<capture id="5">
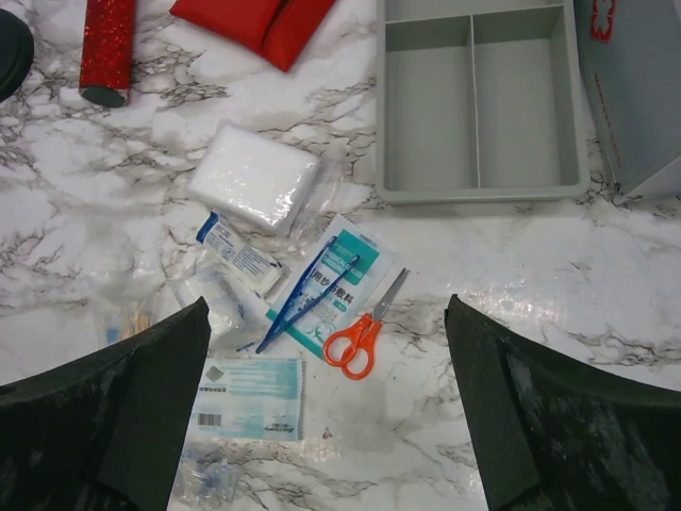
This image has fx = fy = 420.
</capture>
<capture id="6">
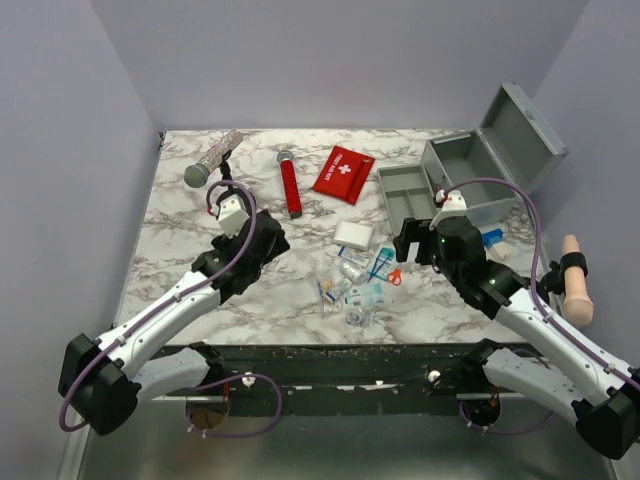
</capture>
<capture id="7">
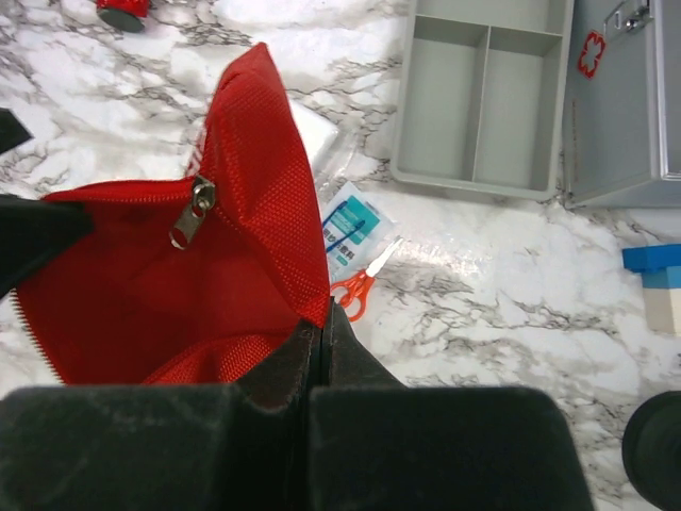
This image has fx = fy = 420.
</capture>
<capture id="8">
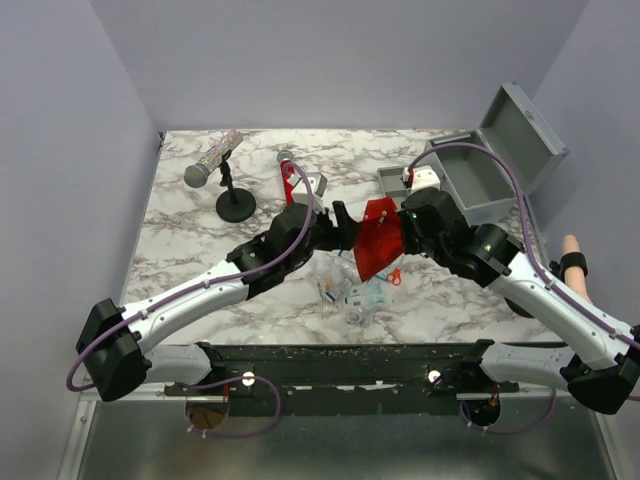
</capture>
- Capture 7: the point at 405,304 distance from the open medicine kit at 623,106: 0.231 meters
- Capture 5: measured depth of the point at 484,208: 0.319 meters
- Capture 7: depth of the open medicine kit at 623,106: 0.310 meters
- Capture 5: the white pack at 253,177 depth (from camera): 0.333 meters
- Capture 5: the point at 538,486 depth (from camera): 0.081 meters
